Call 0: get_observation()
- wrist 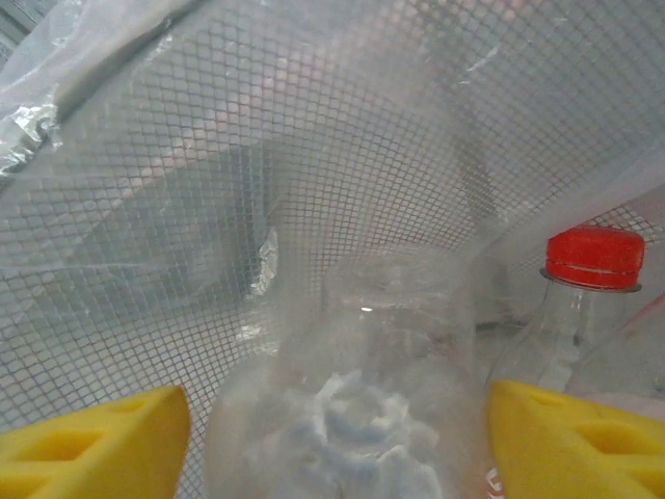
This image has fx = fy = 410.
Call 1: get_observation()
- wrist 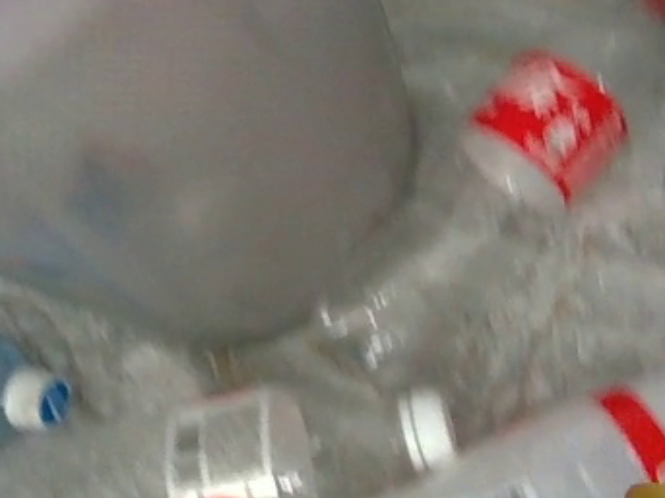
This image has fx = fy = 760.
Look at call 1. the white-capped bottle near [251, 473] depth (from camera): 31.3 centimetres
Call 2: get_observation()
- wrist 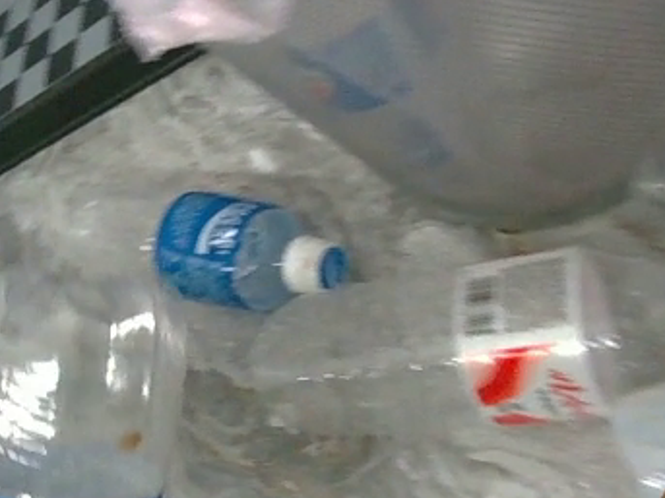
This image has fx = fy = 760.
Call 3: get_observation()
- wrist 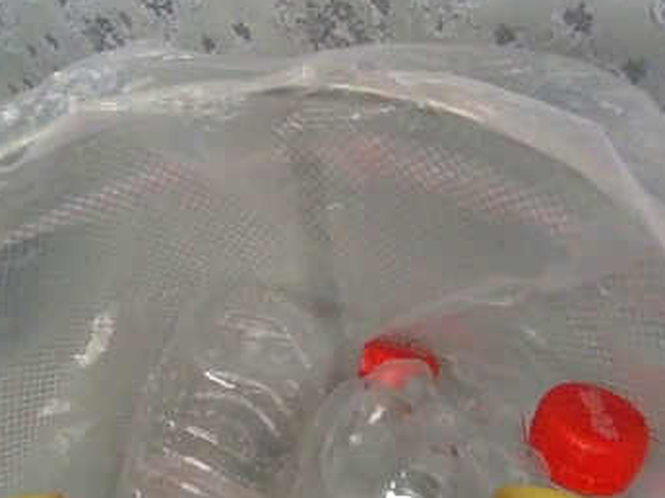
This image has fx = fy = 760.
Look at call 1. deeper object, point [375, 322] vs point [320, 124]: point [375, 322]
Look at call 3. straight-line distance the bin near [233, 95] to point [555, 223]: 8.9 centimetres
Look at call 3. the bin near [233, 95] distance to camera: 20.3 centimetres
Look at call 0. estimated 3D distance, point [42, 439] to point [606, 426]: 9.8 centimetres
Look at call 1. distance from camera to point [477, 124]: 35.5 centimetres
